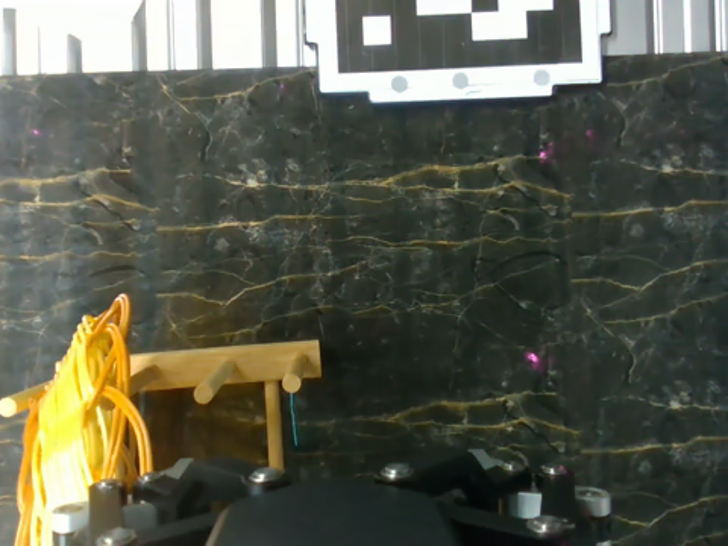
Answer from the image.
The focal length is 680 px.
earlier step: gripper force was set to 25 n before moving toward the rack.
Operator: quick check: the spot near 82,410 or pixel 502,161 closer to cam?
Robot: spot near 82,410
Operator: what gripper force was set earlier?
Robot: the gripper force was set to 25 n.
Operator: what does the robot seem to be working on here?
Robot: it looks like it's hanging cord on a wooden peg rack or taking it off.
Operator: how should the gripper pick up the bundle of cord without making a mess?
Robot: grab the whole bundle together and lift it slowly so the loops don't snag or tangle.
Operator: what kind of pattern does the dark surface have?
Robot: marble-like with gold and whitish veins
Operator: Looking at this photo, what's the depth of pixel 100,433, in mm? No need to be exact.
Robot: 280
